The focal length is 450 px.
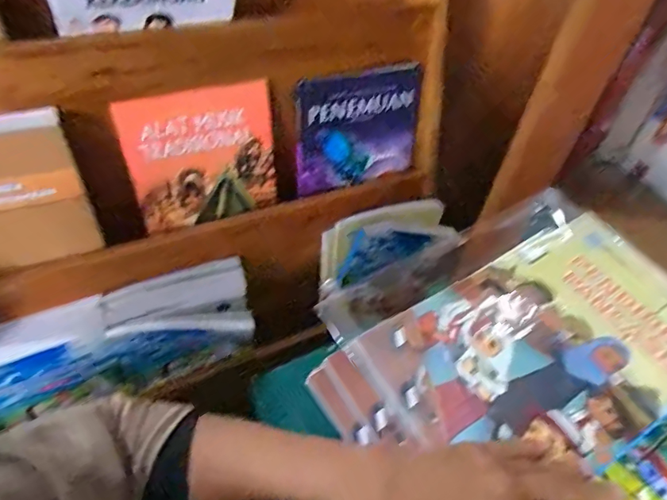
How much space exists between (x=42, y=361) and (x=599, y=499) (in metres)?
0.678

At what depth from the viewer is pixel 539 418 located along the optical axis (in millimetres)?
322

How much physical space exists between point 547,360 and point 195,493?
0.269 m

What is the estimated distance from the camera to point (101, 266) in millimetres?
670

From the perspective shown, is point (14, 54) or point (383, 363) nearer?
point (383, 363)

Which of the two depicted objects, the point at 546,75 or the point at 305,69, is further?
the point at 305,69

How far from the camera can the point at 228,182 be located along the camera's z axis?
2.316 ft

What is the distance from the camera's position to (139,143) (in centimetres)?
62.0

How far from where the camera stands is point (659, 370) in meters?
0.358

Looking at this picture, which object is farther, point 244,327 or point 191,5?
point 244,327

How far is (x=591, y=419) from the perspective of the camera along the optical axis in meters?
0.326

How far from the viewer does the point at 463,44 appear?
0.959 meters

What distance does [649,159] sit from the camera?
0.682 meters

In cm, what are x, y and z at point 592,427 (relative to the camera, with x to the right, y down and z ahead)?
(18.3, 12.5, 32.2)

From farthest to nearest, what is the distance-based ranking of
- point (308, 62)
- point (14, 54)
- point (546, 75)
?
point (308, 62), point (546, 75), point (14, 54)

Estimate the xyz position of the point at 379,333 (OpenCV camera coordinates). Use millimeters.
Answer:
(35, 65, 353)

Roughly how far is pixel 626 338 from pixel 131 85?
0.611m

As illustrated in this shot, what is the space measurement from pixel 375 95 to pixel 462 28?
352 mm

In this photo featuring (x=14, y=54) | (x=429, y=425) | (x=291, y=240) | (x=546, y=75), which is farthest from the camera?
(x=291, y=240)

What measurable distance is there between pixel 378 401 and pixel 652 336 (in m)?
0.242

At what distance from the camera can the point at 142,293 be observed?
0.703 metres

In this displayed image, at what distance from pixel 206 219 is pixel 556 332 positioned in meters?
0.528

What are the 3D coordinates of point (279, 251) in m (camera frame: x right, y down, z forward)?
(-0.094, 0.002, 0.786)
